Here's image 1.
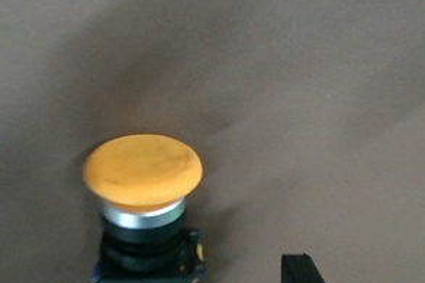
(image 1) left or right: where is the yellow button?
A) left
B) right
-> A
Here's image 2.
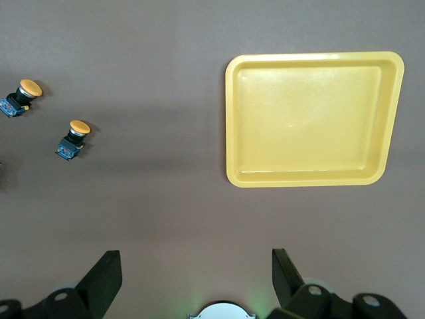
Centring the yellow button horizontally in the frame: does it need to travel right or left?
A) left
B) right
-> B
